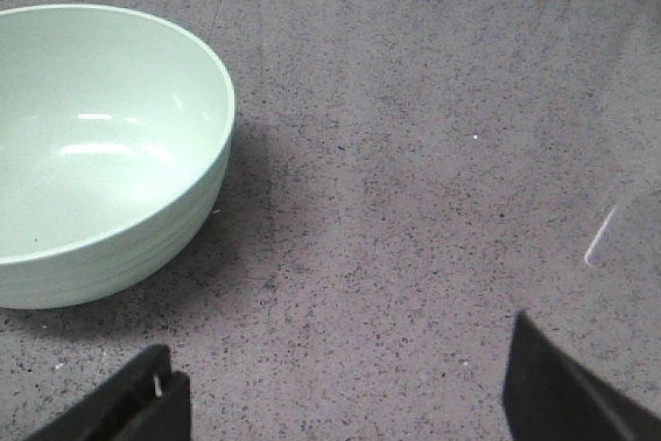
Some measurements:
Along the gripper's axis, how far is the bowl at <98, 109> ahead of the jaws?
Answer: Depth-wise, along the approach, the bowl at <98, 109> lies in front of the fingers by 28.1 cm.
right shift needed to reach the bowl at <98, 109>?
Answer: no
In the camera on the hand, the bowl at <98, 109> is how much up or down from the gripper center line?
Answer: Aligning the fingers with the bowl at <98, 109>, as seen in the wrist camera, takes a vertical move of 0.9 cm up.
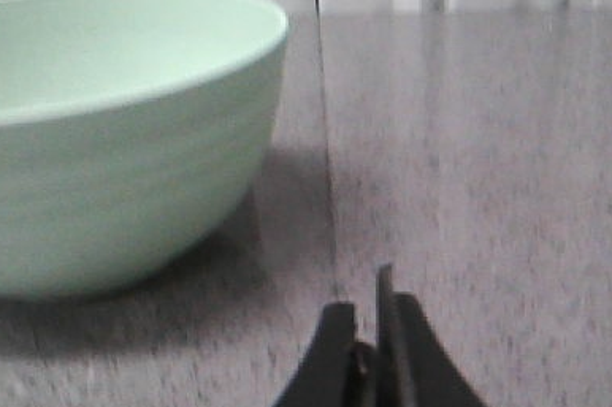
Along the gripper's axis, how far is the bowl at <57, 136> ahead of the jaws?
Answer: Depth-wise, along the approach, the bowl lies in front of the fingers by 12.3 cm.
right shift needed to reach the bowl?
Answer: no
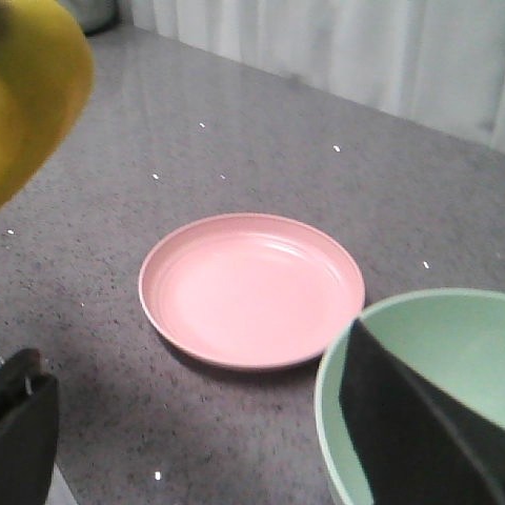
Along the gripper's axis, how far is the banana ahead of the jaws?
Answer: Depth-wise, along the approach, the banana lies in front of the fingers by 9.4 cm.
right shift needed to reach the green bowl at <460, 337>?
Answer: yes
